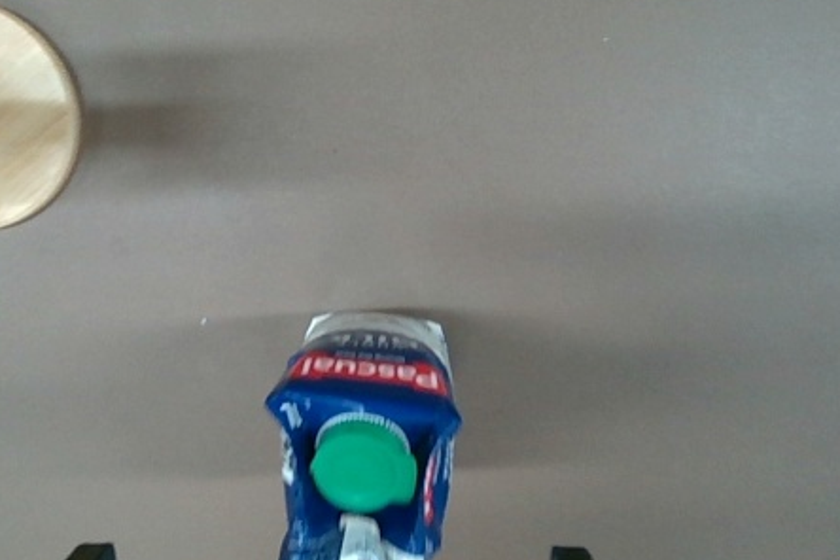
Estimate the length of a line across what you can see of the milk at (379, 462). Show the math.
Physical size ≈ 6.1 cm
Endpoints: (282, 452), (452, 471)
Size in the image = √((452 − 282)² + (471 − 452)²) = 171 px
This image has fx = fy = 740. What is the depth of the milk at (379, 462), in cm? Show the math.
Depth = focal length × physical size ÷ size in the image = 740 × 6.1 ÷ 171 = 26.4 cm
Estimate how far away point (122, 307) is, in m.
0.428
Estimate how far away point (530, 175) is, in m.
0.415
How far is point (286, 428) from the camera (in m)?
0.249
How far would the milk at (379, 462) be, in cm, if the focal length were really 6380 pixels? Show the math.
Depth = focal length × physical size ÷ size in the image = 6380 × 6.1 ÷ 171 = 227.6 cm
